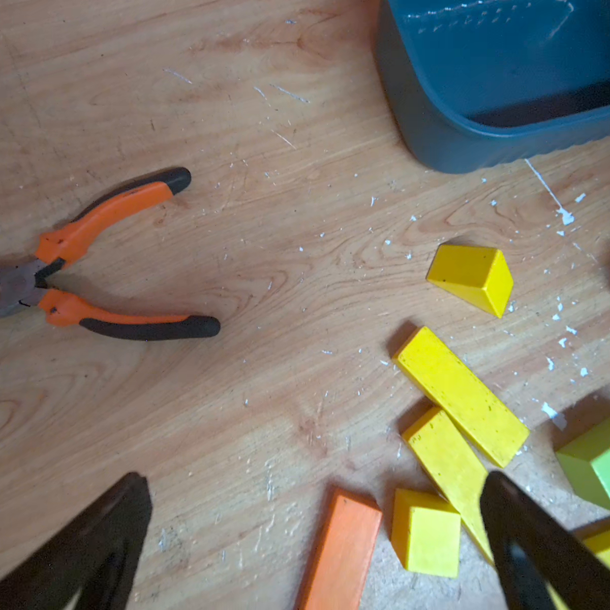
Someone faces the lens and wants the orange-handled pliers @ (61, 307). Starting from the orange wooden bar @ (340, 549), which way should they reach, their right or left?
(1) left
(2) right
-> 2
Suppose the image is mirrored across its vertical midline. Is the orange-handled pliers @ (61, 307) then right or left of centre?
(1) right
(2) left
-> 1
